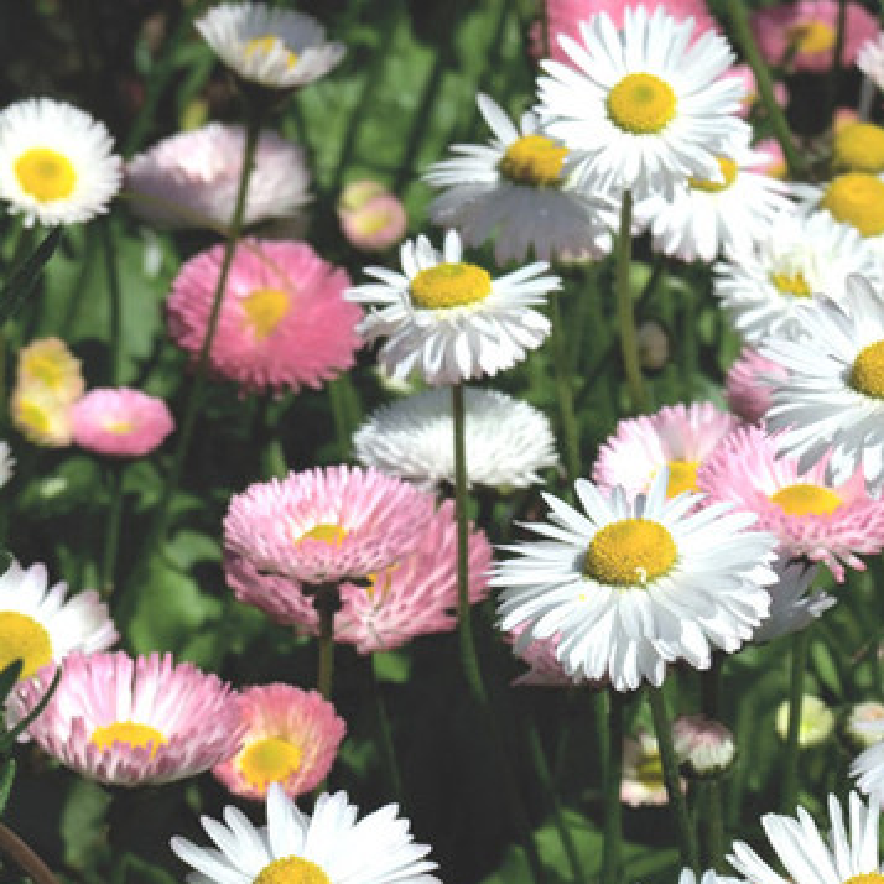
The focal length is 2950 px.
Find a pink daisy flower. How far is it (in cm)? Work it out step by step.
Location: (132, 719)
Endpoints: (13, 709), (238, 726)
Size in the image = sqrt((238 - 13)^2 + (726 - 709)^2) = 226 px
Real size: about 2.8 cm
Distance = focal length * real size / size in the image = 2950 * 2.8 / 226 = 36.5 cm
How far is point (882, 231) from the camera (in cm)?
45.9
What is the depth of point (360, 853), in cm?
33.1
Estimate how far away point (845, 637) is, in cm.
48.3
